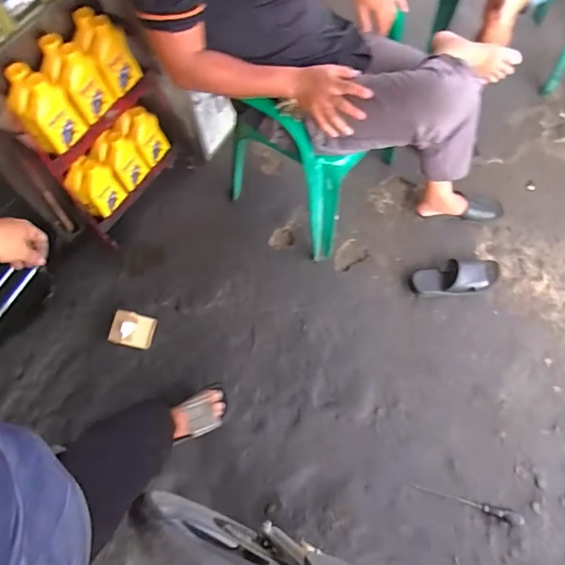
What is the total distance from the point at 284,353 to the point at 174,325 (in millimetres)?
363

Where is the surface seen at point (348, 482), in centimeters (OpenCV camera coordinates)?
(18.1, 55.1, 128.2)

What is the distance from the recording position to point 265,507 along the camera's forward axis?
1.250m

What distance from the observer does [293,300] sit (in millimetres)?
1484

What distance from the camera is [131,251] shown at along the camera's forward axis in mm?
1635

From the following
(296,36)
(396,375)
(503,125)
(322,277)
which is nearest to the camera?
(296,36)

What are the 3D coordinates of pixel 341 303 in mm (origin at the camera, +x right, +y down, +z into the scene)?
(187, 67, 1473)

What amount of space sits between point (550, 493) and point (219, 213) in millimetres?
1292

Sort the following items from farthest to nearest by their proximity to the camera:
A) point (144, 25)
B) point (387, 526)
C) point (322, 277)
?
point (322, 277) > point (387, 526) > point (144, 25)

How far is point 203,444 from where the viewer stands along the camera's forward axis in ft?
4.405

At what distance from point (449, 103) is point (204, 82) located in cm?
50.0

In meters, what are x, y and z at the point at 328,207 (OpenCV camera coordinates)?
(0.129, -0.211, 1.311)

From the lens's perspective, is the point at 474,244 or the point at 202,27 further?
the point at 474,244

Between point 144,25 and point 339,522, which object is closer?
point 144,25

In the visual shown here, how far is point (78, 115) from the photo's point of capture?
1.222 metres

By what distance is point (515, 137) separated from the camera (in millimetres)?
1712

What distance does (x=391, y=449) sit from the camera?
4.316 ft

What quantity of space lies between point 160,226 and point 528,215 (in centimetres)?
128.8

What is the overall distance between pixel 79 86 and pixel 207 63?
0.415m

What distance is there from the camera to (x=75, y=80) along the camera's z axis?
117.5 cm

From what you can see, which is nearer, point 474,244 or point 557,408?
point 557,408

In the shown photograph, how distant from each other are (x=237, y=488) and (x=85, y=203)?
96.9cm

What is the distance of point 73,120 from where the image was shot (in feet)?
4.002
